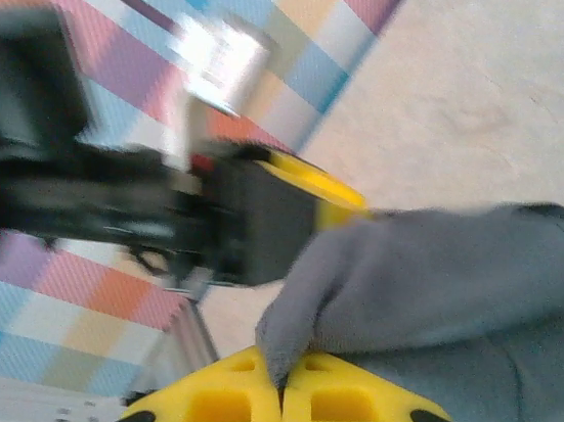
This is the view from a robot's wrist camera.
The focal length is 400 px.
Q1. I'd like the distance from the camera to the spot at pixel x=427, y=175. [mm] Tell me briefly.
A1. Its depth is about 467 millimeters.

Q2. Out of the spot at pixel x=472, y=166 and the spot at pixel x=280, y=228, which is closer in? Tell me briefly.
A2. The spot at pixel x=280, y=228 is nearer.

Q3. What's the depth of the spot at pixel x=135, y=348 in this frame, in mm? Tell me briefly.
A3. About 762 millimeters.

